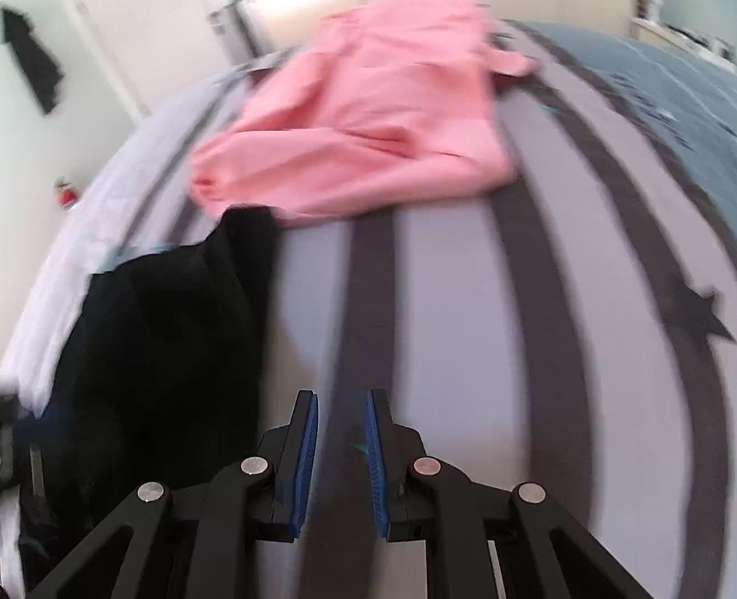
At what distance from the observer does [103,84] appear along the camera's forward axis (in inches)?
57.53

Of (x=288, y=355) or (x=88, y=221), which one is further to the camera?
(x=88, y=221)

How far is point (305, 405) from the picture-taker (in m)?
0.102

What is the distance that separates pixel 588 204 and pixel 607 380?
0.371 ft

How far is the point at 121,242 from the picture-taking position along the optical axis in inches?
10.86

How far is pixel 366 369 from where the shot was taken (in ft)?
0.499

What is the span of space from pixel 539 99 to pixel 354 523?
355 mm

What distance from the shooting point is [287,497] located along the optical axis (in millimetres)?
68

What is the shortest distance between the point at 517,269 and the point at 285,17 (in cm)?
157.8

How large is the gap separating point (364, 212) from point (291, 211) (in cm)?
5.0

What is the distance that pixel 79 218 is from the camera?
0.361 meters

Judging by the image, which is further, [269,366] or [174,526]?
[269,366]

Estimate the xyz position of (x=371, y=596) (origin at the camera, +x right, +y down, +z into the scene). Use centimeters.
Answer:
(0.4, 11.4, 9.5)

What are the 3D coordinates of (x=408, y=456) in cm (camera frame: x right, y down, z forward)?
(1.1, 4.1, 8.4)

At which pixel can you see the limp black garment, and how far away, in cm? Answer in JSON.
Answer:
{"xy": [163, 336], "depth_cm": 16.3}

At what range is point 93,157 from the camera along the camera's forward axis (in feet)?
5.034

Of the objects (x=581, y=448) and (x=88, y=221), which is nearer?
(x=581, y=448)

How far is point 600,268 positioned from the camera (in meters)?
0.152
